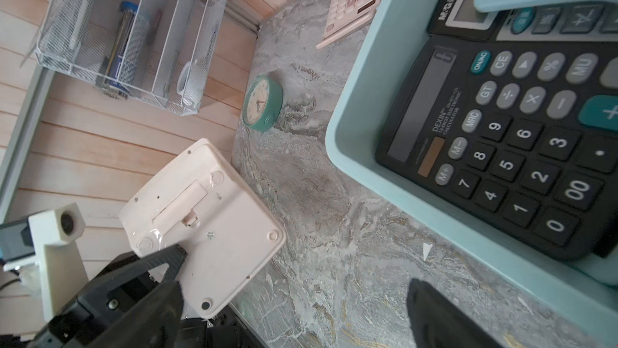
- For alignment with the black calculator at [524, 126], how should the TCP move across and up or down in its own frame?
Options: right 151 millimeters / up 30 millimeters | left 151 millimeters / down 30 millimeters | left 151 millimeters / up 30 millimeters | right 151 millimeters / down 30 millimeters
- right 151 millimeters / up 30 millimeters
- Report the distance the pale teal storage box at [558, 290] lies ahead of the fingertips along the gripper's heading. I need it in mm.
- 6 millimeters
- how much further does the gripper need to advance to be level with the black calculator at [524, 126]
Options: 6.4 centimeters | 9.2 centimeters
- 9.2 centimeters
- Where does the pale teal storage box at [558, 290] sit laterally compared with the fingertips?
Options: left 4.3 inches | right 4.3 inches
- right 4.3 inches
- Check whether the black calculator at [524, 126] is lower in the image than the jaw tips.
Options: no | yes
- no
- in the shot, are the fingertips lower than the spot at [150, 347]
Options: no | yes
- no
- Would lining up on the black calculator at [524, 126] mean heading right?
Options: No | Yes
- Yes
